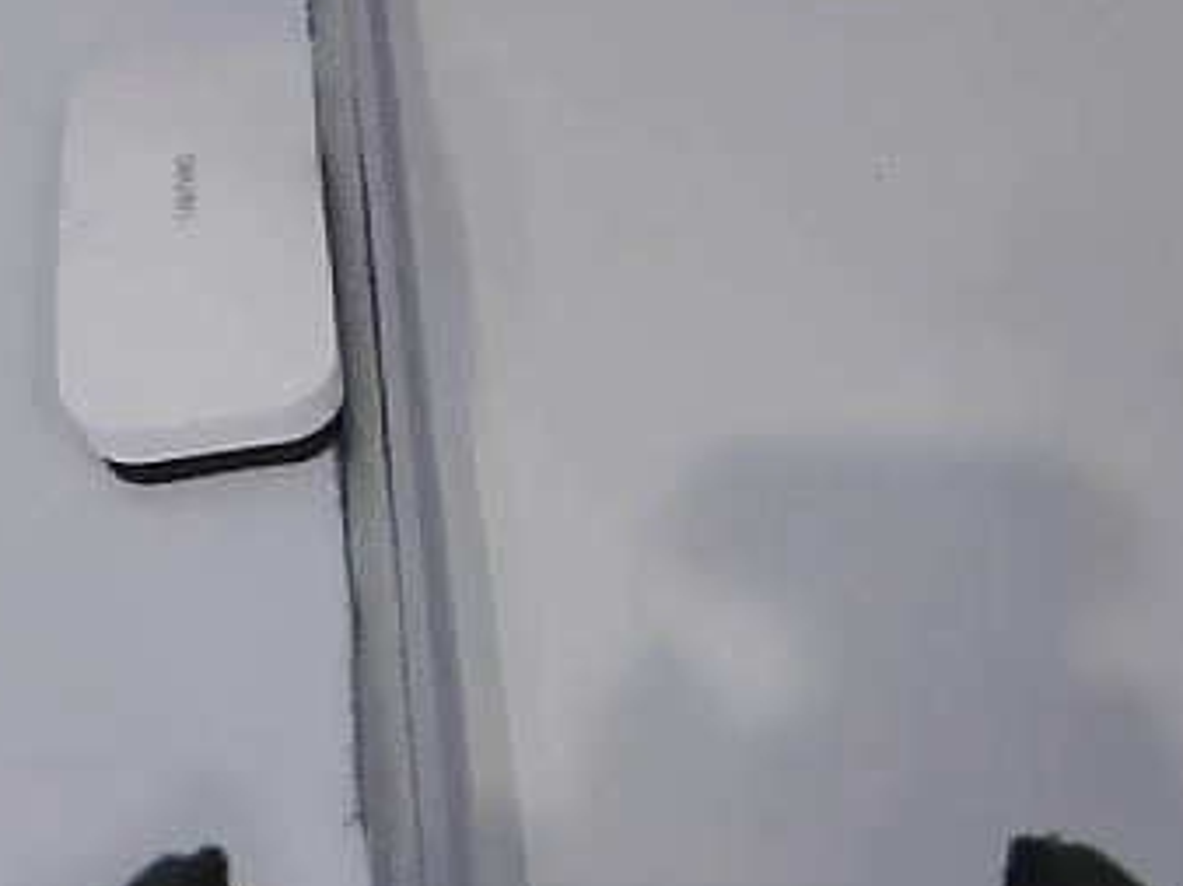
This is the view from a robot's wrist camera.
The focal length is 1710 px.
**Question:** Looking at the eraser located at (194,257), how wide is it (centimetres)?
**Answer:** 6.2 cm

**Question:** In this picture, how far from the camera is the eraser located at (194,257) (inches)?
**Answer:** 15.4 in

